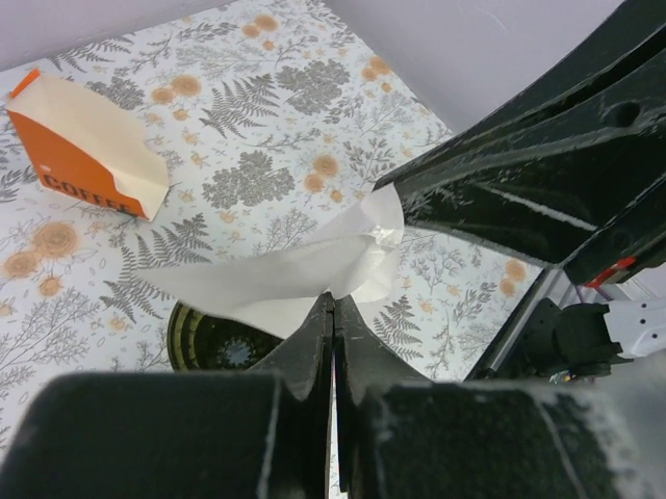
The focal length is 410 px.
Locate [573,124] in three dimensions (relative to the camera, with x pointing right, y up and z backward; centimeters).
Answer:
(7.2, 3.9, -12.4)

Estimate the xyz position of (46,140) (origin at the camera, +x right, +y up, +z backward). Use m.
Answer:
(-0.288, 0.108, -0.396)

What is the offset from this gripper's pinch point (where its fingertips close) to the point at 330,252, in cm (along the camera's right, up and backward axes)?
(-0.1, 1.9, -0.6)

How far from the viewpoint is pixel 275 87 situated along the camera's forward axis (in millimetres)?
660

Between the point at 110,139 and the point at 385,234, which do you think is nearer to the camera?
the point at 385,234

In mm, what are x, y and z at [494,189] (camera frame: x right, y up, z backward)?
(55, 21, -143)

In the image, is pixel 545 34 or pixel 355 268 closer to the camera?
pixel 355 268

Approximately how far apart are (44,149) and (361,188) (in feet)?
1.325

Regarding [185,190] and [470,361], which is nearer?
[185,190]

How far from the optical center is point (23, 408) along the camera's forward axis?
0.389 meters

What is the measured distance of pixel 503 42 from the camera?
0.673 meters

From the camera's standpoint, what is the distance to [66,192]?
477 millimetres

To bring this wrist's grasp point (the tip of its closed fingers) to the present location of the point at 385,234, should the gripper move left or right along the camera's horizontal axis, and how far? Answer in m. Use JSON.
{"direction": "right", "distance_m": 0.018}

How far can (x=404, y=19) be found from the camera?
75.9 centimetres

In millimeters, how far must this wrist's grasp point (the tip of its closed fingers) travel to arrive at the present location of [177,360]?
165

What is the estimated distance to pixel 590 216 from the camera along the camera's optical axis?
14.8cm

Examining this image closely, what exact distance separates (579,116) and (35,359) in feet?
1.634

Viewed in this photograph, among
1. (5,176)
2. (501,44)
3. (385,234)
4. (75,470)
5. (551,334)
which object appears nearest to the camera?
(75,470)

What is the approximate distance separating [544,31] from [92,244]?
2.331 ft

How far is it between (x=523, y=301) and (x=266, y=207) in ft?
1.419

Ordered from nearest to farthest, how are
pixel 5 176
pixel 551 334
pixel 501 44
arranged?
1. pixel 5 176
2. pixel 551 334
3. pixel 501 44

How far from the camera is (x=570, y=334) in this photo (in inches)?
20.25

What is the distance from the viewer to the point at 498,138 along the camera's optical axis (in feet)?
0.446

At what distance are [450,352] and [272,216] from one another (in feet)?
1.026

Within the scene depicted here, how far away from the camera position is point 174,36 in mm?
632

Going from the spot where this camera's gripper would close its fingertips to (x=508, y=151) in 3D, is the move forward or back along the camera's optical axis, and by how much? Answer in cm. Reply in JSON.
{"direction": "back", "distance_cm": 1.9}
